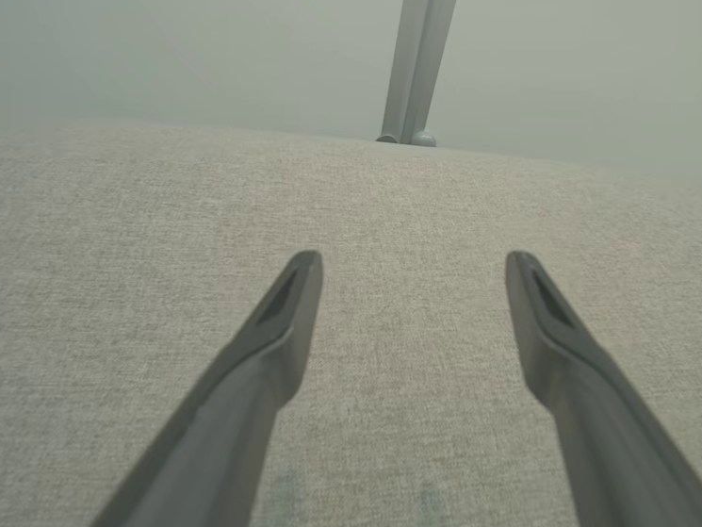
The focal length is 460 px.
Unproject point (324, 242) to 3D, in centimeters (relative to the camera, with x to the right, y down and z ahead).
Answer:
(-1.3, -1.0, 24.0)

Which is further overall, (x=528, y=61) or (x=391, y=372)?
(x=528, y=61)

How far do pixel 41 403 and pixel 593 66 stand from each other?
2.482 feet

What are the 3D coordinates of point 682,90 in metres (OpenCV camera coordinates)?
(0.540, -0.282, 0.680)

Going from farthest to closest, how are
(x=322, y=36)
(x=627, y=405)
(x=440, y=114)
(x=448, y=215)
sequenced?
1. (x=440, y=114)
2. (x=322, y=36)
3. (x=448, y=215)
4. (x=627, y=405)

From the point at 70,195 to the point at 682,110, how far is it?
0.867 meters

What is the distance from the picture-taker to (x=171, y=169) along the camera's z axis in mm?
279

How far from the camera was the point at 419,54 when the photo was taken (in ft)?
2.042

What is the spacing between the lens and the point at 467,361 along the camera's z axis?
191mm

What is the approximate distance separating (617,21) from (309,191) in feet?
1.978

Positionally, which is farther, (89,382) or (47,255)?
(47,255)

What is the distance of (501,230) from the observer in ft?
0.878

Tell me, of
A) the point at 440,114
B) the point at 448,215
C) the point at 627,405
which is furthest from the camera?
the point at 440,114

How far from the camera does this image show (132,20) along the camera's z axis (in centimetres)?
55.1

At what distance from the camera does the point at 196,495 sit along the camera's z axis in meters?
0.064

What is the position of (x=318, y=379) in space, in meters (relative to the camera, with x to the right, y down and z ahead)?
(-0.012, 0.044, 0.178)

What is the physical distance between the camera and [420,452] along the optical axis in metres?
0.160

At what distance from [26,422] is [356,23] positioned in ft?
1.853

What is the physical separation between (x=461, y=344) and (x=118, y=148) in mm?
235

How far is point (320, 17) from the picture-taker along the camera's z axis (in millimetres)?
569

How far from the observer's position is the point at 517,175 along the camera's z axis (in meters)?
0.330

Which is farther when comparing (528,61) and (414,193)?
(528,61)

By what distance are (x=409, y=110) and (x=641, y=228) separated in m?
0.451
